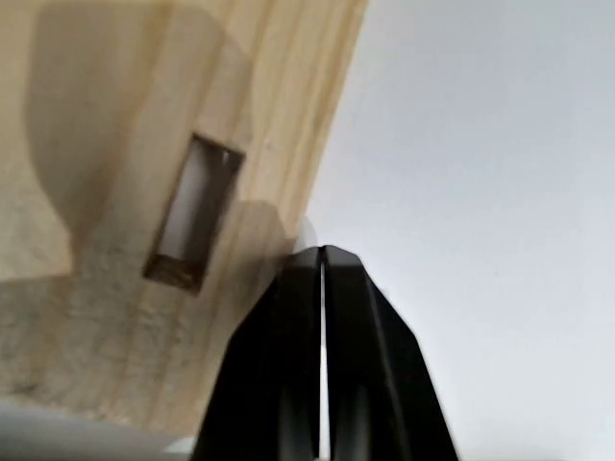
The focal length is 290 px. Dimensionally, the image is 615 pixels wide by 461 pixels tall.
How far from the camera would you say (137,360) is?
3.38 inches

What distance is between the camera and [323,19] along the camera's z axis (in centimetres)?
9.8

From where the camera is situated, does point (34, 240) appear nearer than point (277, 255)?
Yes

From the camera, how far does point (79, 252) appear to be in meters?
0.08

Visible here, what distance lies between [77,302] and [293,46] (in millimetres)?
100

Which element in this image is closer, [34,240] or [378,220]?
[34,240]

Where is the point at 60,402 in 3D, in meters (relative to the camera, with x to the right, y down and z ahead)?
(-0.068, 0.042, 0.078)

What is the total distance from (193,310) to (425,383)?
2.63 inches

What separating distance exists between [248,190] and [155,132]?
30mm

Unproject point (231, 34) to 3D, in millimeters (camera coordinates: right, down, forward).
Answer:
(-24, -65, 89)

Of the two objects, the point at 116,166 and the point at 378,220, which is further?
the point at 378,220

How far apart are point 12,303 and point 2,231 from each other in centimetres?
1.9

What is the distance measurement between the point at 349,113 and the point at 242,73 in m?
0.04

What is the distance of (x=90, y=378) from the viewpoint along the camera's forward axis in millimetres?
81

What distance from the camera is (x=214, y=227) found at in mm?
97

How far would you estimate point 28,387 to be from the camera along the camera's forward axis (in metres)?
0.08

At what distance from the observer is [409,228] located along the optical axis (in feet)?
0.39

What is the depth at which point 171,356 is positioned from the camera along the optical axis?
88mm

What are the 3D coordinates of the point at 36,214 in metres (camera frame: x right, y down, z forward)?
(-0.070, -0.008, 0.074)

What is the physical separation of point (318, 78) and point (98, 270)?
91 mm

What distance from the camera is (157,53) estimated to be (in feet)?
0.27
